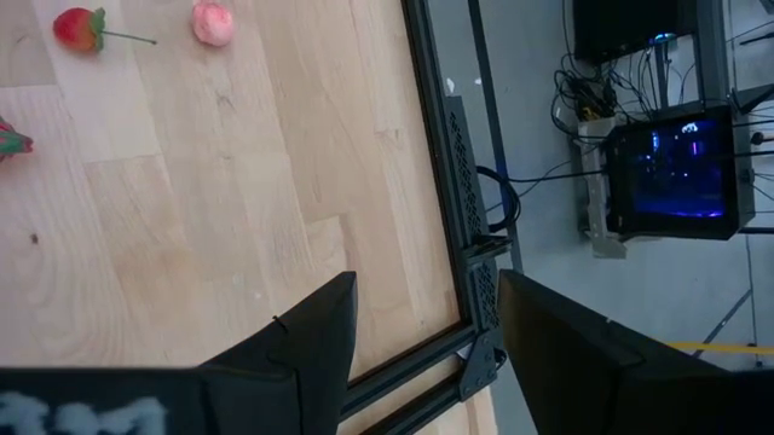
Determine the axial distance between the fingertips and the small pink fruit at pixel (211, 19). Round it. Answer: 9 inches
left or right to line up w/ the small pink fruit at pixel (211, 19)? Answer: Left
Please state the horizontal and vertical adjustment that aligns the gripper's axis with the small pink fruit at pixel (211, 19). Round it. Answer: 5 inches to the left, 4 inches up
